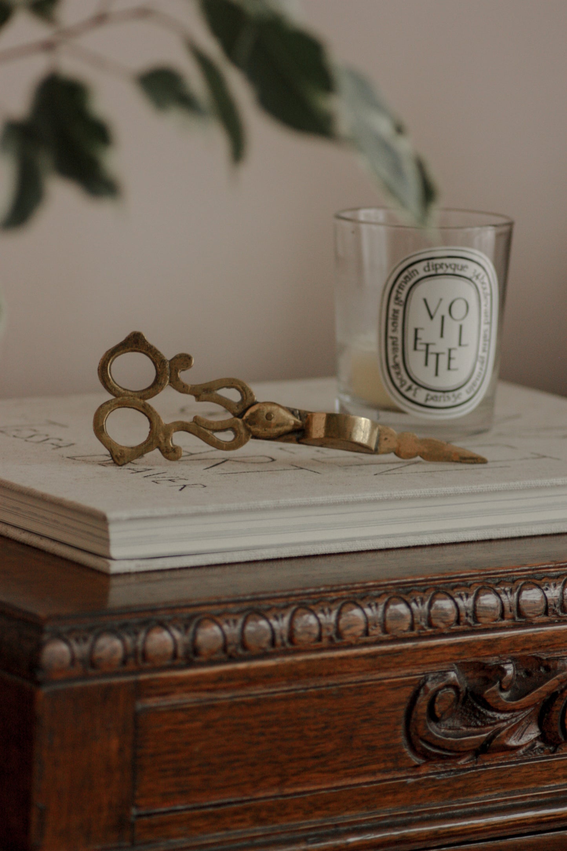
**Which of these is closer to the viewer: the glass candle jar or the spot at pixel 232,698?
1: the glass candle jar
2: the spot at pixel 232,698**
2

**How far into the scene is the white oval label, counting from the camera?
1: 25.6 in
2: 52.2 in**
1

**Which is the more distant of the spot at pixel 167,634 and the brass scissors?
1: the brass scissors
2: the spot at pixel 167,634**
1

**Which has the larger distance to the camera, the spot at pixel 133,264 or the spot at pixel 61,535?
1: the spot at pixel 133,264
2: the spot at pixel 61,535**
1

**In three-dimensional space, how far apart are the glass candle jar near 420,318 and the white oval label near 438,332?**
0.4 in

